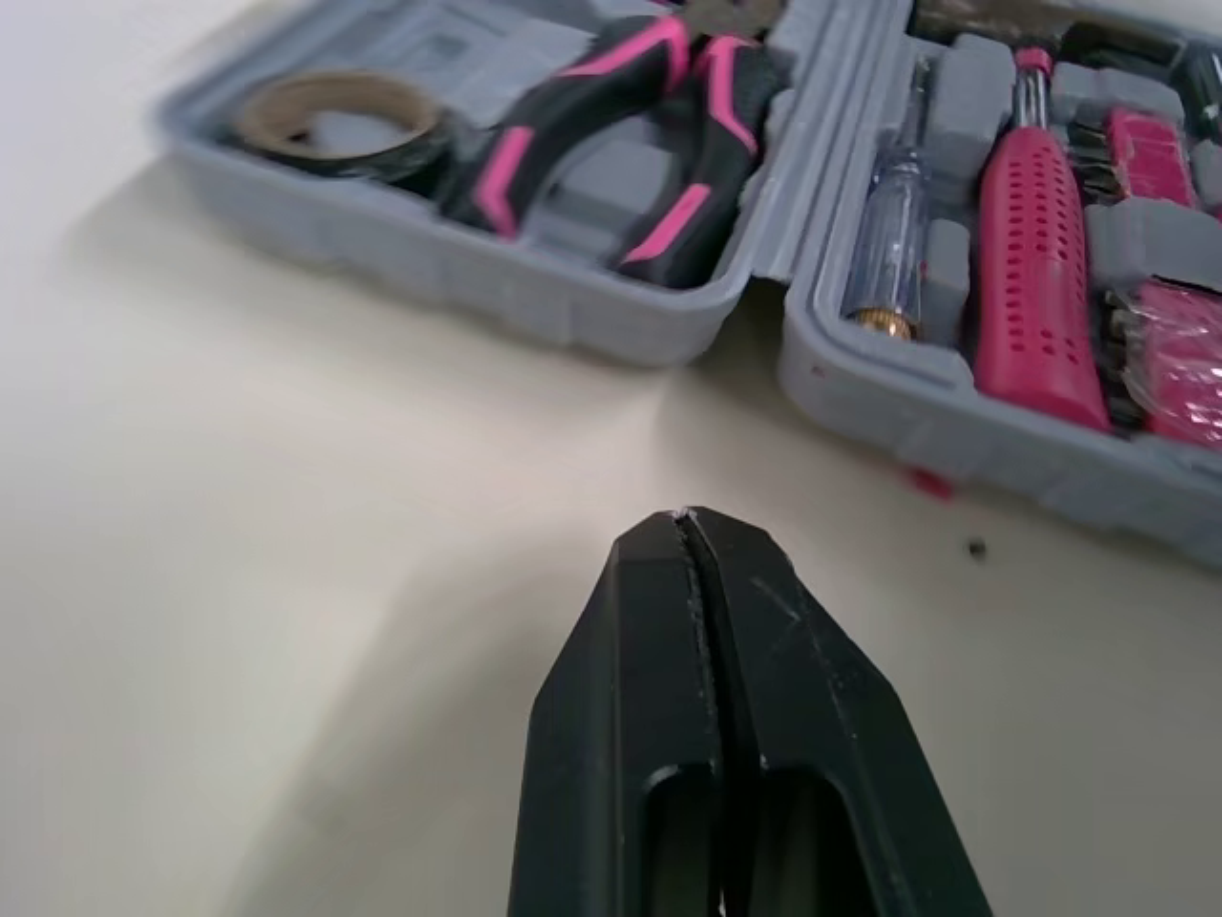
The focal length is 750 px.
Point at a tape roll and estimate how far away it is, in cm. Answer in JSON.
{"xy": [273, 125], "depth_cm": 14.8}
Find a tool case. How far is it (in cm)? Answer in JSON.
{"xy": [902, 396], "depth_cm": 12.6}
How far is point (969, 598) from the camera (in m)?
0.130
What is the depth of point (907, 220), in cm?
15.9
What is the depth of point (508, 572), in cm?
12.4
